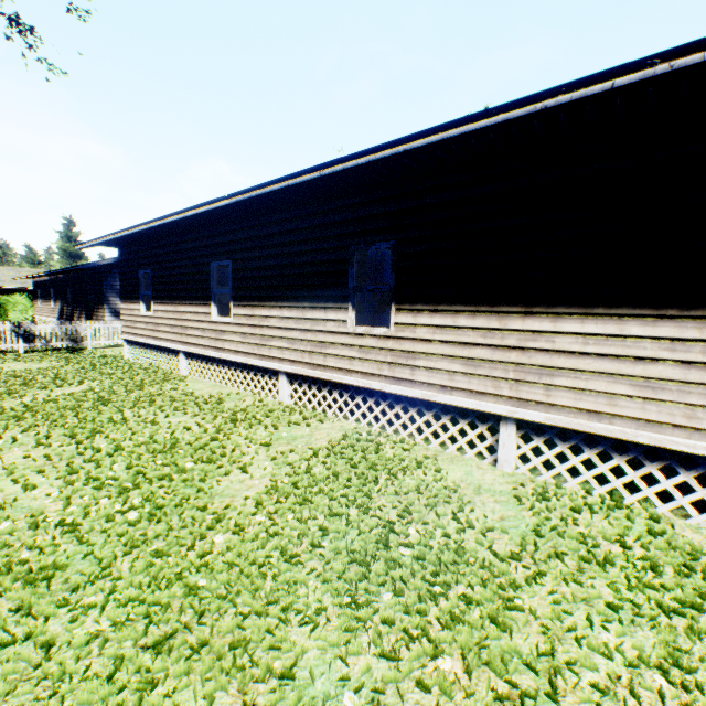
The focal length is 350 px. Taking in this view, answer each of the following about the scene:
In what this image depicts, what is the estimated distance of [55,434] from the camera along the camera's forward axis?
20.4 ft

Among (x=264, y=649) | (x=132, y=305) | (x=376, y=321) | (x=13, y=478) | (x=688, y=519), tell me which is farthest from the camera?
(x=132, y=305)

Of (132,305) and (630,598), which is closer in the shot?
(630,598)

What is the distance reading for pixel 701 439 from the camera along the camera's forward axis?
3789mm

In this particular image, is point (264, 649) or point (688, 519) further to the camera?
point (688, 519)

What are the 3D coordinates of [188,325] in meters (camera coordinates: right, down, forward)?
(-5.08, -0.83, 10.88)

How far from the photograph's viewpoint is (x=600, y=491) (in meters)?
4.47

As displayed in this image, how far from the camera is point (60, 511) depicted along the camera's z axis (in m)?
3.87

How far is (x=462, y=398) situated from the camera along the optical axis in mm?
5398

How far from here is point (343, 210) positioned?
6.63 m

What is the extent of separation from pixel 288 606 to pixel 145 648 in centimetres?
98

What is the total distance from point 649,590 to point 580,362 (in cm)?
240

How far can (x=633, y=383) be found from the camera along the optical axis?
411 centimetres

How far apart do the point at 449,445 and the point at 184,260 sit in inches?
367

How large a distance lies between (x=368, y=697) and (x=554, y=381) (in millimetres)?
3956

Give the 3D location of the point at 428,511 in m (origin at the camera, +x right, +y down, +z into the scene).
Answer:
(0.86, 1.80, 4.01)

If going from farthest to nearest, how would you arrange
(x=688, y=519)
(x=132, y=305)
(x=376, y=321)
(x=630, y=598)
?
(x=132, y=305), (x=376, y=321), (x=688, y=519), (x=630, y=598)

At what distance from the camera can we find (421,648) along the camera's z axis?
7.88ft

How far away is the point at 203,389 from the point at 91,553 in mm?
6493

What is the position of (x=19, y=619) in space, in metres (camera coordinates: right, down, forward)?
(-2.42, 1.93, 2.56)

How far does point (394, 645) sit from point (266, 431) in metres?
4.50

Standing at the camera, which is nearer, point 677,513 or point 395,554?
point 395,554

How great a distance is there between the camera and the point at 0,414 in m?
7.07
